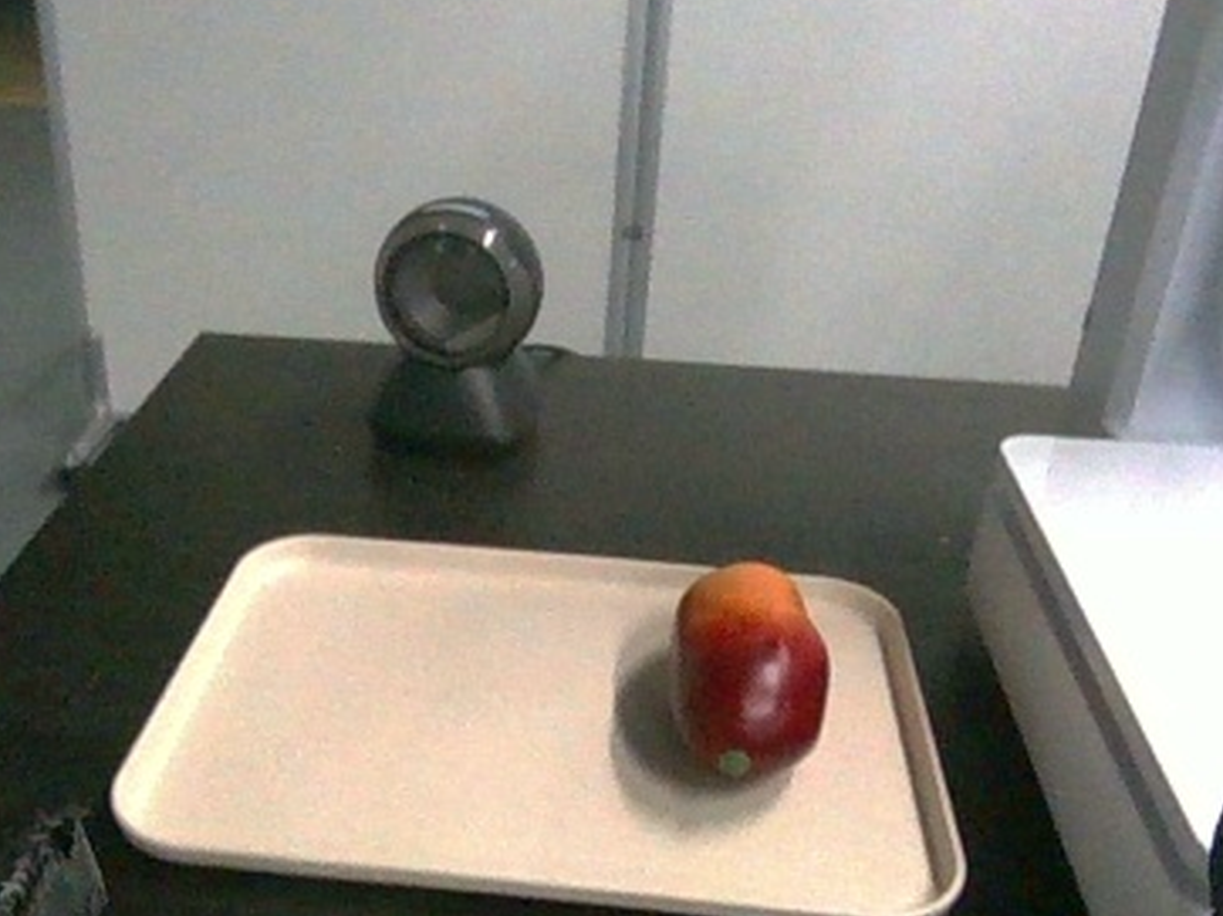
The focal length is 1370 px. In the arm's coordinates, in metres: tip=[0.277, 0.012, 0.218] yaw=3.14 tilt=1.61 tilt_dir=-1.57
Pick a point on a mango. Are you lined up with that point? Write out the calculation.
Mango: at (751, 667)
Going straight down, the gripper lands: below the picture
Offset right in the picture ≈ 0.086 m
Offset up in the picture ≈ 0.339 m
Picture right, in the arm's axes = (cos(yaw), sin(yaw)) = (cos(3.14), sin(3.14)) = (-1.000, 0.002)
Picture up, in the arm's axes = (-sin(yaw), cos(yaw)) = (-0.002, -1.000)
Move = offset right × picture right + offset up × picture up = 0.086 × (-1.000, 0.002) + 0.339 × (-0.002, -1.000) = (-0.087, -0.339) m
New position = tip + move = (0.277, 0.012) + (-0.087, -0.339) = (0.190, -0.327) m
Distance to move = √((-0.087)² + (-0.339)²) = 0.350 m
Lined up (within 0.02 m)? 0.350 ≥ 0.02, so no
